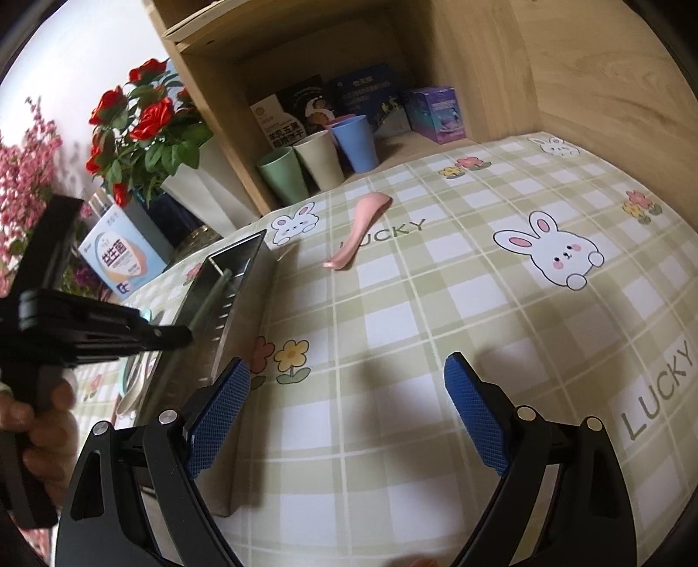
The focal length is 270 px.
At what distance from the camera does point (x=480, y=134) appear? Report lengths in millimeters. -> roughly 394 mm
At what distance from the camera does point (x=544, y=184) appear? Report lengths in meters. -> roughly 0.231 m
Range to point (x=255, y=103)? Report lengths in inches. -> roughly 19.9 in
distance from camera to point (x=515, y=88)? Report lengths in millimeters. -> roughly 295 mm
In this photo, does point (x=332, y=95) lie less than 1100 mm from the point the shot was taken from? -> yes
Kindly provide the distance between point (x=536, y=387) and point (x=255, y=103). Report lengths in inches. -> roughly 28.0 in
